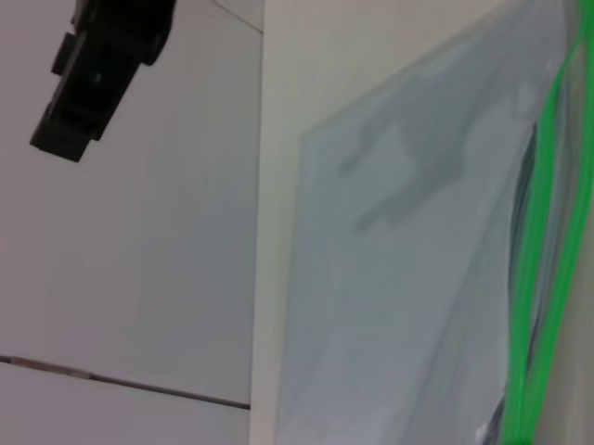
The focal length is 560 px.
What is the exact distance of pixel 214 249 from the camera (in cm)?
45.0

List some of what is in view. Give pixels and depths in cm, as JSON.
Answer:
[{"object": "bag", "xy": [408, 279], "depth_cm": 31.6}, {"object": "zipper", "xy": [538, 279], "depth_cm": 25.2}]

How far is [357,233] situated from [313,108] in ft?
0.493

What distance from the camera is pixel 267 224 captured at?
1.557 feet

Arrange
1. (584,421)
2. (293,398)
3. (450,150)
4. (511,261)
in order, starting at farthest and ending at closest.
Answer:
(293,398)
(450,150)
(511,261)
(584,421)

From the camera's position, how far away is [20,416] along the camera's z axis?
12.33 inches

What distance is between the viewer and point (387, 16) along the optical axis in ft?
1.403

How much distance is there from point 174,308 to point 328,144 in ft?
0.554

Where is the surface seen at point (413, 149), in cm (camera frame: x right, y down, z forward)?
(7.6, -4.7, 35.1)

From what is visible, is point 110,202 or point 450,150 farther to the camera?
point 110,202

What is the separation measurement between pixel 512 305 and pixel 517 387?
3.7 centimetres

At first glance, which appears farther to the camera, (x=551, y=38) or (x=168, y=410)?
(x=168, y=410)

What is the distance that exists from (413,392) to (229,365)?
0.167 m

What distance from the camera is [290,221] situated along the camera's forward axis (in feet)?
1.458

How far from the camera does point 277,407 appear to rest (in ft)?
1.249

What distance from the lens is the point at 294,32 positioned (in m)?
0.558

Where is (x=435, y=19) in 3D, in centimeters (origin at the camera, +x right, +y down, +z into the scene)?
(9.6, -13.6, 37.7)

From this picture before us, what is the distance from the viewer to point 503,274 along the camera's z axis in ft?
0.876
